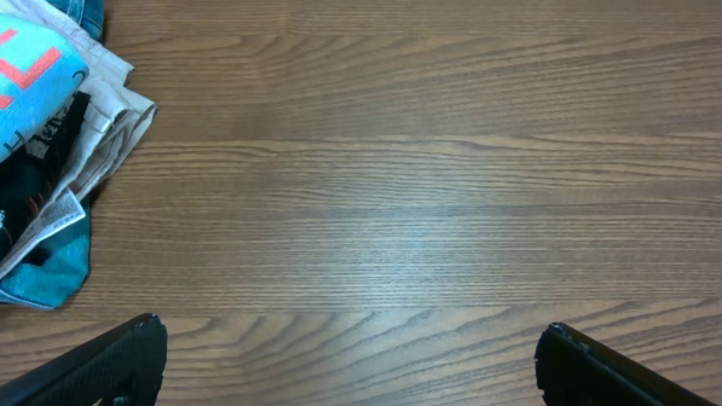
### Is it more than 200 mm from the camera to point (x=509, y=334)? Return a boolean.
True

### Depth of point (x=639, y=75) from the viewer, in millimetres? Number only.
421

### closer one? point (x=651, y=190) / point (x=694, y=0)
point (x=651, y=190)

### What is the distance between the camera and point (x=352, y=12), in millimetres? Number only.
424

